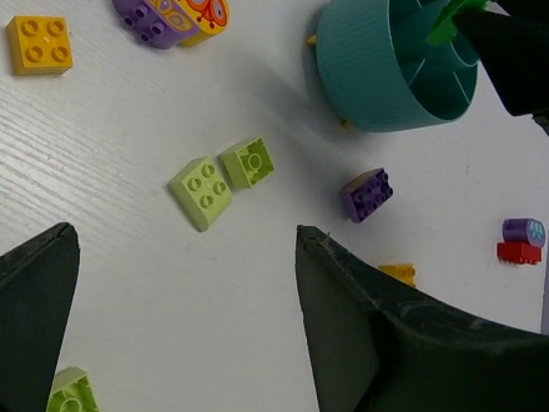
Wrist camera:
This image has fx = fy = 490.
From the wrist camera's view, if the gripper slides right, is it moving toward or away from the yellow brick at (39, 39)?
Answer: away from
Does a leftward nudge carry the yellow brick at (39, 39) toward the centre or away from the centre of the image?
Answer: away from the centre
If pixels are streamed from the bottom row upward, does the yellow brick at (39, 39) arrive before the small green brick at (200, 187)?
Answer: no
